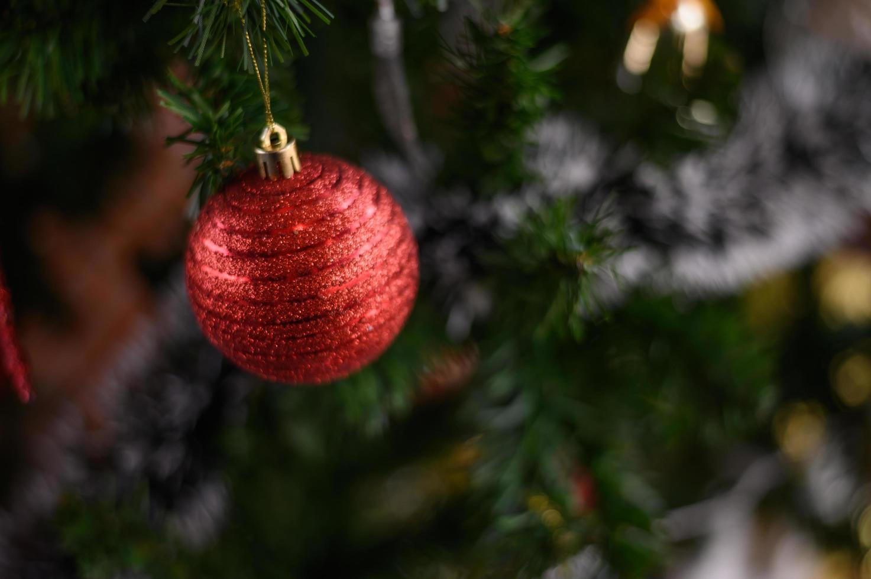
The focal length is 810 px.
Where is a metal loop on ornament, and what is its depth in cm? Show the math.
Position in the image: (277, 154)
Edge pixels: (271, 125), (281, 178)
Size in the image = √((281 − 271)² + (178 − 125)²) = 54 px
Physical size ≈ 1.4 cm
Distance from the camera = focal length × physical size ÷ size in the image = 810 × 1.4 ÷ 54 = 21.0 cm
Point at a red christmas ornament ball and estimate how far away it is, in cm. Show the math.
Position in the image: (303, 271)
Edge pixels: (191, 301), (414, 243)
Size in the image = √((414 − 191)² + (301 − 243)²) = 230 px
Physical size ≈ 6.0 cm
Distance from the camera = focal length × physical size ÷ size in the image = 810 × 6.0 ÷ 230 = 21.1 cm
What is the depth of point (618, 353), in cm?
28.8
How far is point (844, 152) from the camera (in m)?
0.307
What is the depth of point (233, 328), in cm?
21.5
